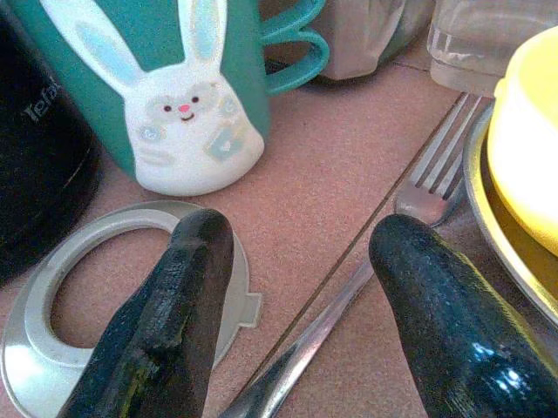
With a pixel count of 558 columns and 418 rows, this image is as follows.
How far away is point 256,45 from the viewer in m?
0.13

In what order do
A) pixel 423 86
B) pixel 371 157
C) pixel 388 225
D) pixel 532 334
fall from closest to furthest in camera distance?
pixel 532 334, pixel 388 225, pixel 371 157, pixel 423 86

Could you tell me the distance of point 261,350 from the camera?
4.86 inches

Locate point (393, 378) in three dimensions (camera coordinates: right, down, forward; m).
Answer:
(0.036, 0.054, 0.112)

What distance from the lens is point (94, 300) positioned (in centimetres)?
14.2

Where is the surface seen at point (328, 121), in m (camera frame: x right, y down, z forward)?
(0.027, -0.050, 0.198)

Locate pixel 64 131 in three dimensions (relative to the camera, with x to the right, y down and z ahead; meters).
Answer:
(-0.094, -0.034, 0.151)

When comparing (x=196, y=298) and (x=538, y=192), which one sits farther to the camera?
(x=538, y=192)

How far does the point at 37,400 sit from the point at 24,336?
0.03 metres

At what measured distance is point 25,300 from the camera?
143 mm

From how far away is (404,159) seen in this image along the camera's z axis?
174 millimetres

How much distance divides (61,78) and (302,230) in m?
0.11

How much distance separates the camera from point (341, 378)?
11.5 cm

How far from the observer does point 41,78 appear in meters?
0.14

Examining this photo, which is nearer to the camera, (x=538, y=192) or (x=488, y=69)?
(x=538, y=192)

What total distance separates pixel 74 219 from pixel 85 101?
66 millimetres

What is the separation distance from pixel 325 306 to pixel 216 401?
0.05 m

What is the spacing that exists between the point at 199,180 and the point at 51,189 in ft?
0.21

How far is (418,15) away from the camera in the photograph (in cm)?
18.4

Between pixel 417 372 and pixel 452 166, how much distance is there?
11.9cm

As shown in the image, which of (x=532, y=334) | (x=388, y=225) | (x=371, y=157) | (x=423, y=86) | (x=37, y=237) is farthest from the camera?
(x=423, y=86)

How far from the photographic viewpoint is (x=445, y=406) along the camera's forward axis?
0.06 meters

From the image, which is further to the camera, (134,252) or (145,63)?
(134,252)
